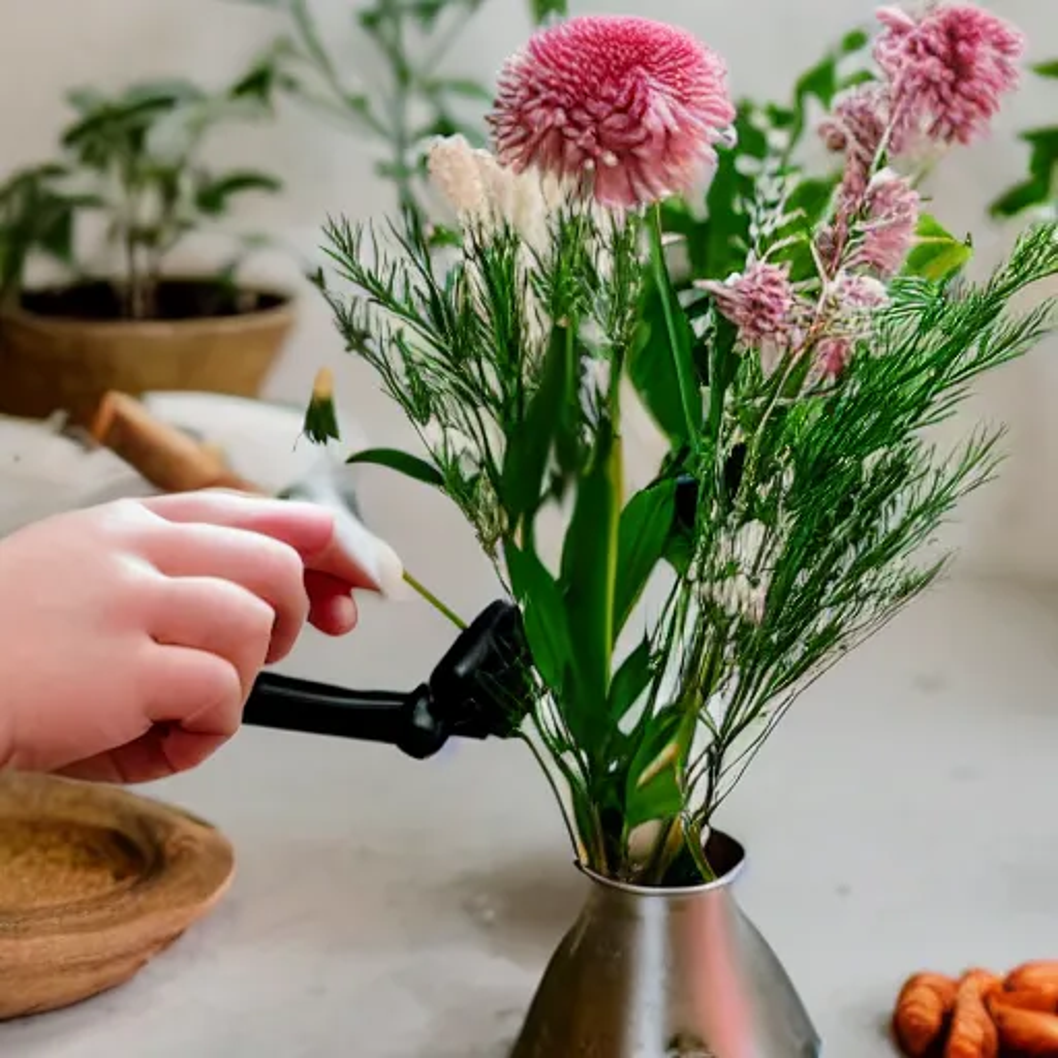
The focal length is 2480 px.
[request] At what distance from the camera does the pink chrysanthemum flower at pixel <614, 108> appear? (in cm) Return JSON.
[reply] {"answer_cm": 73.6}
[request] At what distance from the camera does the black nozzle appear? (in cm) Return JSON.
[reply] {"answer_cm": 92.1}
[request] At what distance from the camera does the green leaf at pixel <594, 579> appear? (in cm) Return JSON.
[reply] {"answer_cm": 81.5}
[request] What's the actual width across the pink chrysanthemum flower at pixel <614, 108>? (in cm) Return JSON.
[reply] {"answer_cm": 7.2}
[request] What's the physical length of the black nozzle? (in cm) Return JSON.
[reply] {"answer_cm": 10.6}
